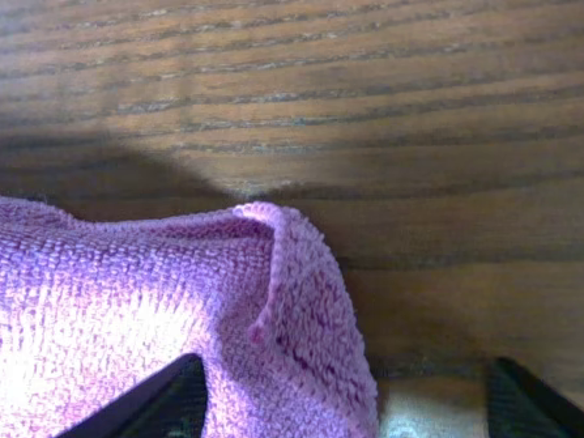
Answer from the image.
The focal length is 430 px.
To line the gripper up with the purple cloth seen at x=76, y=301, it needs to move 6.1 centimetres left.
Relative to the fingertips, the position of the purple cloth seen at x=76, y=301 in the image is higher.
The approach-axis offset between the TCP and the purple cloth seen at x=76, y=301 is 0.8 centimetres.
